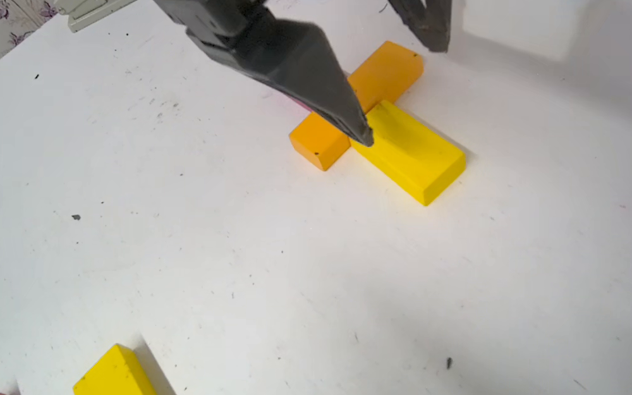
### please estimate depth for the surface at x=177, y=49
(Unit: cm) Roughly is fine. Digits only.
37

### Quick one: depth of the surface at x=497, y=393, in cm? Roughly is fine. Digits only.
18

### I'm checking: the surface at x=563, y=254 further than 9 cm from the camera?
Yes

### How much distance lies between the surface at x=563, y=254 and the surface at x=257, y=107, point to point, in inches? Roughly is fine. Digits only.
8

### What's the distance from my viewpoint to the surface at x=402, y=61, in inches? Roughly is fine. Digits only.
11

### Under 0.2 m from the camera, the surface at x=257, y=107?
No

